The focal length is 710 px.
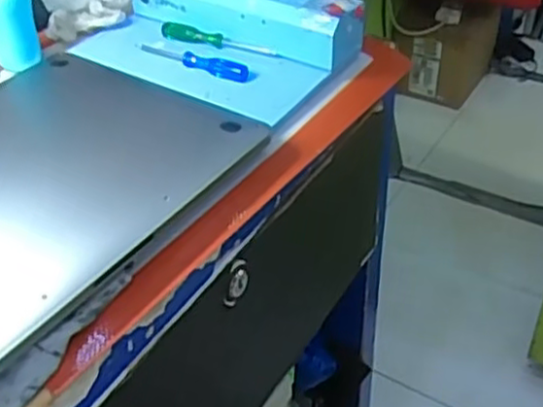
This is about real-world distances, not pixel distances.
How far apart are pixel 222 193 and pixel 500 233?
4.172 feet

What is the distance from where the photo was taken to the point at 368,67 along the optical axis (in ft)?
1.952

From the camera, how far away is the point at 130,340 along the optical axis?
40.0cm

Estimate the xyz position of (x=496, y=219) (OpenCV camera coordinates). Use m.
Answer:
(0.521, 0.036, 1.632)

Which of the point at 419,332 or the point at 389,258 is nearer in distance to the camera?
the point at 419,332

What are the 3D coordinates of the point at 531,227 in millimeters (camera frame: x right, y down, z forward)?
(592, 55, 1604)

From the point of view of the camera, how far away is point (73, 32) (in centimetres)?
62.2

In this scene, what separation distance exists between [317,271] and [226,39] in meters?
0.228

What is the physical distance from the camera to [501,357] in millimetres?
1339

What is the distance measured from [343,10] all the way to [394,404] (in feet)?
2.931

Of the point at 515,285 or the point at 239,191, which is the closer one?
the point at 239,191

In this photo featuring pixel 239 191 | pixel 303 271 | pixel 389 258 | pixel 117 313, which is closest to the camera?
pixel 117 313

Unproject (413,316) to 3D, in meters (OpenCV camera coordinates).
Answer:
(0.283, 0.225, 1.415)

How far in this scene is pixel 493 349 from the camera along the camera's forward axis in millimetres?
1356

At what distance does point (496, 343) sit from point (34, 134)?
1.052 metres

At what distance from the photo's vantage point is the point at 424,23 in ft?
6.525

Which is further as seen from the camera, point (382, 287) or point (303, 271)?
point (382, 287)

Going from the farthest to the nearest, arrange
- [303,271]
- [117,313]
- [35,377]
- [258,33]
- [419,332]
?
[419,332] > [303,271] > [258,33] > [117,313] > [35,377]

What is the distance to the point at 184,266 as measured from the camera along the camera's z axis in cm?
42.8

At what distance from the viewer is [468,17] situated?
1965mm

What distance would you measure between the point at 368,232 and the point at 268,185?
0.834 ft

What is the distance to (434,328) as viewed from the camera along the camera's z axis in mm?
1395
